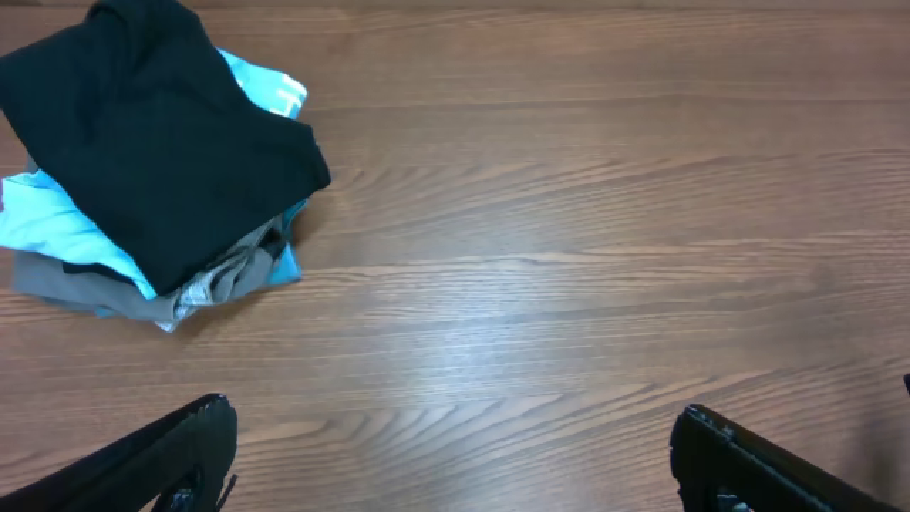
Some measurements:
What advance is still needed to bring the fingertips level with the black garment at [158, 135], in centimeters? around 32.0 cm
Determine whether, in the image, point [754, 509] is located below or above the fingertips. below
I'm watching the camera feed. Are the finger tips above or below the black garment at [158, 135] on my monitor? below
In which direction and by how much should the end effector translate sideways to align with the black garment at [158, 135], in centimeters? left 25.1 cm
